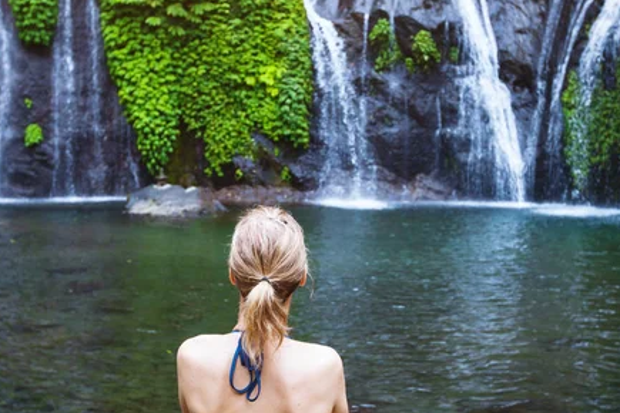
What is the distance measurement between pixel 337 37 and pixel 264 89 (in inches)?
77.4

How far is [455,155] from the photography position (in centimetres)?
1865

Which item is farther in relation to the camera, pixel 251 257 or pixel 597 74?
pixel 597 74

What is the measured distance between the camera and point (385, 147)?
1883cm

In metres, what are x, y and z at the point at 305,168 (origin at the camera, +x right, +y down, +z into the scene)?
(-0.09, -0.80, 18.68)

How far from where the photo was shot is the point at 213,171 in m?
18.5

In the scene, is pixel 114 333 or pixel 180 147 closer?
pixel 114 333

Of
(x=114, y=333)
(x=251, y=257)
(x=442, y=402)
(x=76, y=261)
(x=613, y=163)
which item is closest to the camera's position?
(x=251, y=257)

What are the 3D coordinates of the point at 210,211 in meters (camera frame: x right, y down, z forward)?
(-1.76, 0.09, 15.60)

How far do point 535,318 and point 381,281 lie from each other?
6.39 ft

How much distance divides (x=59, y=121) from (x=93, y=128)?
74 centimetres

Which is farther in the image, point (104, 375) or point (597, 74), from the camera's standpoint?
point (597, 74)

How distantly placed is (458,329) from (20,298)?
13.2 feet

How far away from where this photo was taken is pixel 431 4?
62.4 ft

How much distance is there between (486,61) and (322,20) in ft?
11.8

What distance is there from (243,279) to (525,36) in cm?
1769

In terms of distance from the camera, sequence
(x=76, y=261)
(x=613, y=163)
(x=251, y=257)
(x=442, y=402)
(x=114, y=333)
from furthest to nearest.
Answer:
(x=613, y=163), (x=76, y=261), (x=114, y=333), (x=442, y=402), (x=251, y=257)

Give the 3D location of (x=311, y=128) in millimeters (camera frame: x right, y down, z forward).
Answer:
(29, -1655, 18883)

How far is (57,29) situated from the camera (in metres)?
19.1

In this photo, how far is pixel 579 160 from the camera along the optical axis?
57.5 ft

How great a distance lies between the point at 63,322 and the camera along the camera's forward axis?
737 cm

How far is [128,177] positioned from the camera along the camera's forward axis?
747 inches

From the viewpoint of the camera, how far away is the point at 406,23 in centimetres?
1893
